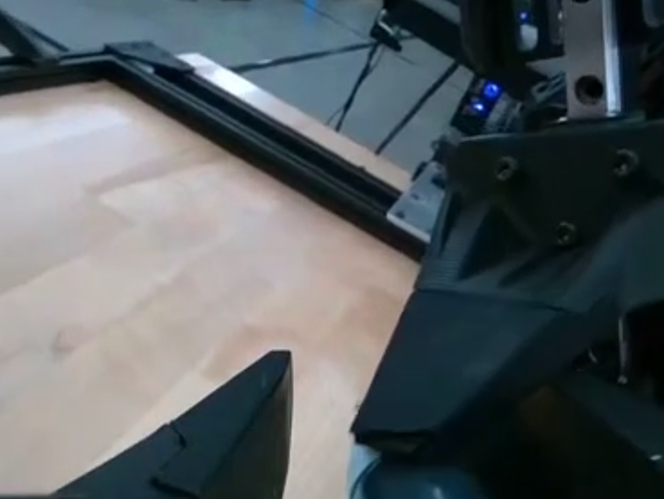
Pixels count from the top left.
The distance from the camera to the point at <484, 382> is 3.3 in.
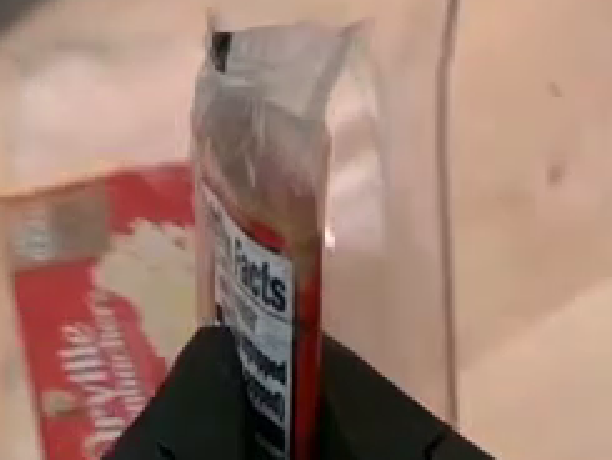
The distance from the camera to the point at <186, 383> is 3.4 in.
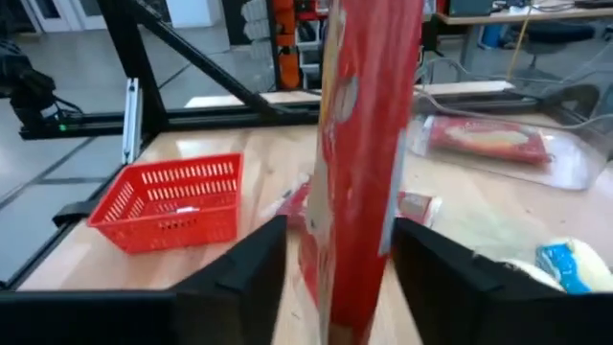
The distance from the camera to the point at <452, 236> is 13.1 in.
